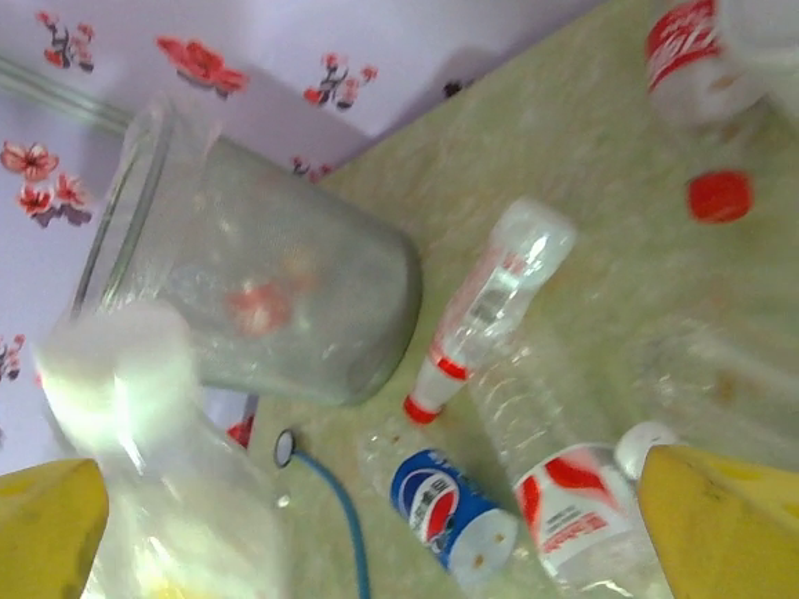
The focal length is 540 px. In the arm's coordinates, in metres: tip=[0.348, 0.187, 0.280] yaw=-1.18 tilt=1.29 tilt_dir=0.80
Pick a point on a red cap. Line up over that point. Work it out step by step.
Red cap: pixel (721, 195)
Going straight down, the gripper lands: right of the picture
Offset right in the picture ~ 0.023 m (as if seen from straight overhead; perspective puts the point's pixel left of the landing spot)
Offset up in the picture ~ 0.177 m
Picture right, in the arm's axes = (cos(yaw), sin(yaw)) = (cos(-1.18), sin(-1.18)) = (0.381, -0.925)
Picture up, in the arm's axes = (-sin(yaw), cos(yaw)) = (0.925, 0.381)
Move = offset right * picture right + offset up * picture up = 0.023 * (0.381, -0.925) + 0.177 * (0.925, 0.381) = (0.172, 0.046) m
Target = tip + move = (0.348, 0.187) + (0.172, 0.046) = (0.520, 0.233) m
Length of the move = sqrt(0.172**2 + 0.046**2) = 0.178 m
Already lined up (within 0.02 m)? 0.178 >= 0.02, so no
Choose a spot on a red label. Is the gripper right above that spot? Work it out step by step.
Red label: pixel (683, 39)
Going straight down, the gripper lands: right of the picture
Offset right in the picture ~ 0.052 m (as if seen from straight overhead; perspective puts the point's pixel left of the landing spot)
Offset up in the picture ~ 0.267 m
Picture right, in the arm's axes = (cos(yaw), sin(yaw)) = (cos(-1.18), sin(-1.18)) = (0.381, -0.925)
Picture up, in the arm's axes = (-sin(yaw), cos(yaw)) = (0.925, 0.381)
Move = offset right * picture right + offset up * picture up = 0.052 * (0.381, -0.925) + 0.267 * (0.925, 0.381) = (0.267, 0.054) m
Target = tip + move = (0.348, 0.187) + (0.267, 0.054) = (0.615, 0.241) m
Length of the move = sqrt(0.267**2 + 0.054**2) = 0.272 m
Lined up (within 0.02 m)? 0.272 >= 0.02, so no
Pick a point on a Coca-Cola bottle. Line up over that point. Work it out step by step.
Coca-Cola bottle: pixel (708, 102)
Going straight down, the gripper lands: right of the picture
Offset right in the picture ~ 0.040 m (as if seen from straight overhead; perspective puts the point's pixel left of the landing spot)
Offset up in the picture ~ 0.249 m
Picture right, in the arm's axes = (cos(yaw), sin(yaw)) = (cos(-1.18), sin(-1.18)) = (0.381, -0.925)
Picture up, in the arm's axes = (-sin(yaw), cos(yaw)) = (0.925, 0.381)
Move = offset right * picture right + offset up * picture up = 0.040 * (0.381, -0.925) + 0.249 * (0.925, 0.381) = (0.246, 0.058) m
Target = tip + move = (0.348, 0.187) + (0.246, 0.058) = (0.594, 0.245) m
Length of the move = sqrt(0.246**2 + 0.058**2) = 0.253 m
Already lined up (within 0.02 m)? 0.253 >= 0.02, so no
